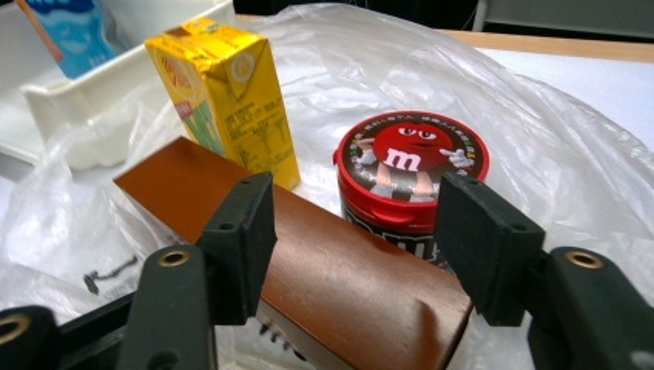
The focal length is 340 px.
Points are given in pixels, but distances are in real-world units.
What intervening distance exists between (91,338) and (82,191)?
0.246 metres

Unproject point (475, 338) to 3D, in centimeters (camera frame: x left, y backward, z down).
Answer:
(-6.8, -15.1, 7.0)

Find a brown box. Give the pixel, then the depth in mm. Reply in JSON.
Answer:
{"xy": [346, 270], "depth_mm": 128}

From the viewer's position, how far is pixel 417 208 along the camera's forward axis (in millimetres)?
125

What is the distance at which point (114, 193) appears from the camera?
7.55 inches

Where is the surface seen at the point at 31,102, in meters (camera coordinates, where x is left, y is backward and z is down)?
(0.196, -0.222, -0.055)

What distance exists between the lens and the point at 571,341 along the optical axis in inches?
2.11

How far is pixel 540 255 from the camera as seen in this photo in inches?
2.75

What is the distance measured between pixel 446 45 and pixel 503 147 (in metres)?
0.067

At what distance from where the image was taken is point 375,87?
0.232 meters

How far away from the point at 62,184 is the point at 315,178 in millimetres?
167

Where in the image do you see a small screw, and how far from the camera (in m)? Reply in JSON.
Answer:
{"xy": [91, 282], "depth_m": 0.176}

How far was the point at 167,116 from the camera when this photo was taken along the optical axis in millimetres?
228

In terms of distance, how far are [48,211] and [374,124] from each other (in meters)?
0.208

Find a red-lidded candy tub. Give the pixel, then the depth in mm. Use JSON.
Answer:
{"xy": [412, 158], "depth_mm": 138}

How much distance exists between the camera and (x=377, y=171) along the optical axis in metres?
0.136

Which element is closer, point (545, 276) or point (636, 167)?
point (545, 276)

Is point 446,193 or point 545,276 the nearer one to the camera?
point 545,276

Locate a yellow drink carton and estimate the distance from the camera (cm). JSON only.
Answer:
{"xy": [224, 99], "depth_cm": 16.7}

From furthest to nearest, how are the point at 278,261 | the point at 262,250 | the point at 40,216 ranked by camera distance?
1. the point at 40,216
2. the point at 278,261
3. the point at 262,250

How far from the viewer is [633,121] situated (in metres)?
0.256
